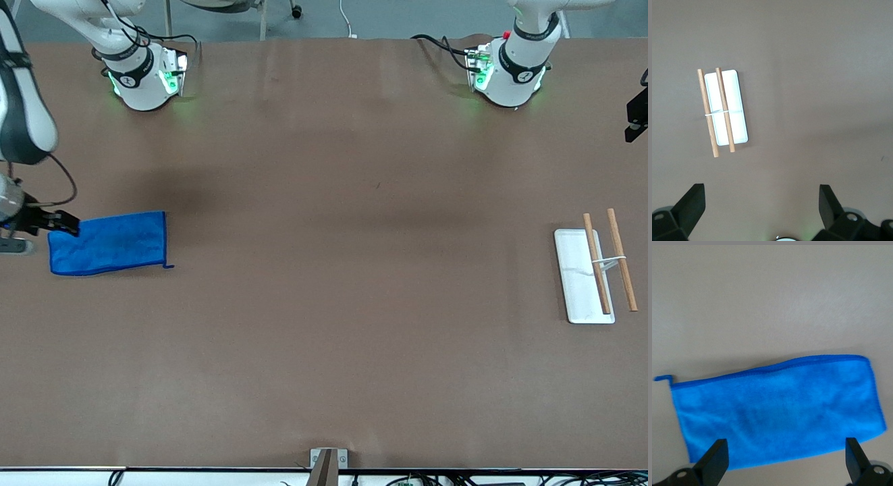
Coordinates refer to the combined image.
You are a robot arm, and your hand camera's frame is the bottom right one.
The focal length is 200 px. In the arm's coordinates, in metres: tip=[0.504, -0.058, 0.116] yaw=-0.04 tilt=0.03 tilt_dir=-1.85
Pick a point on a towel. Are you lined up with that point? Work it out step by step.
Towel: at (778, 412)
Spot straight below the gripper: (791, 400)
Error right in the picture ≈ -0.019 m
Error up in the picture ≈ -0.018 m
Picture right, in the arm's axes = (cos(yaw), sin(yaw)) = (cos(-0.04), sin(-0.04)) = (0.999, -0.040)
Picture up, in the arm's axes = (-sin(yaw), cos(yaw)) = (0.040, 0.999)
Move = error right · picture right + error up · picture up = -0.019 · (0.999, -0.040) + (-0.018) · (0.040, 0.999) = (-0.020, -0.017) m
Target = tip + move = (0.504, -0.058) + (-0.020, -0.017) = (0.484, -0.075) m
Distance to move = √((-0.020)² + (-0.017)²) = 0.026 m
Lined up (within 0.02 m)? 0.026 ≥ 0.02, so no
